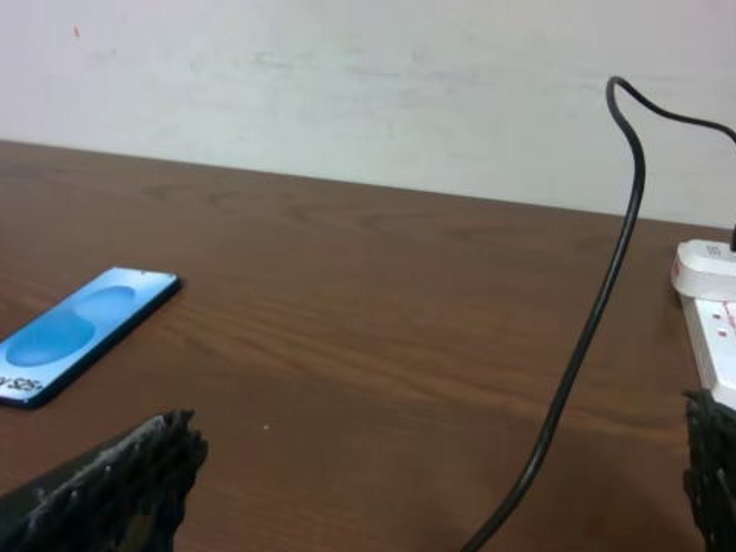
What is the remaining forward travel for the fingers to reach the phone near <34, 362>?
I'd say 20.9 centimetres.

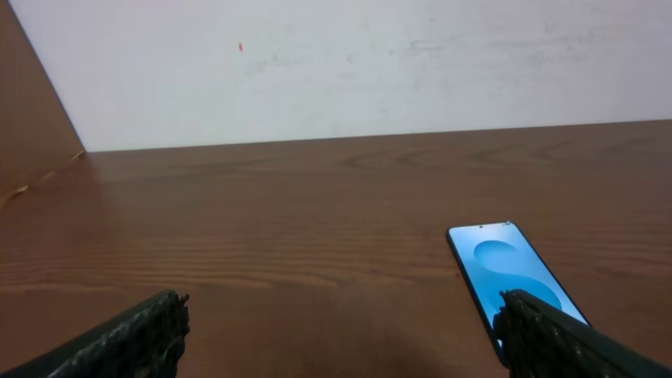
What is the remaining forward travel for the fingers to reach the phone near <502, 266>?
I'd say 17.7 centimetres.

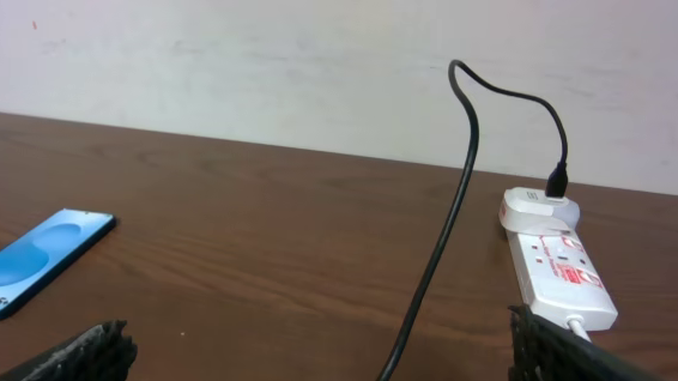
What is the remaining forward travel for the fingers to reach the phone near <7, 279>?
I'd say 21.3 centimetres.

